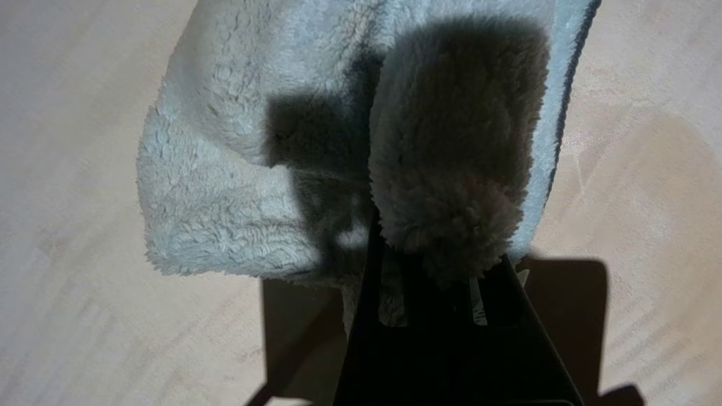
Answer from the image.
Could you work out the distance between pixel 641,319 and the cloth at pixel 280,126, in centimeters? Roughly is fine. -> About 12 centimeters.
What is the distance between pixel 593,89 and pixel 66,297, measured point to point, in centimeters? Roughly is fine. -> About 19 centimeters.
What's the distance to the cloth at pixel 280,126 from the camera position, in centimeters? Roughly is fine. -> About 12 centimeters.
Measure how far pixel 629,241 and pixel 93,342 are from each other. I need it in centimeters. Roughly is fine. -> About 18 centimeters.
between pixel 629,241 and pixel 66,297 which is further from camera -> Pixel 66,297.
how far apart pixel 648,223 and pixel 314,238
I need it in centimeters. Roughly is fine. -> About 10 centimeters.
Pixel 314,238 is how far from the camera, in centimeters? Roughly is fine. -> About 13 centimeters.
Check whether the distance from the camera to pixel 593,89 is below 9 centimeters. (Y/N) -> N.
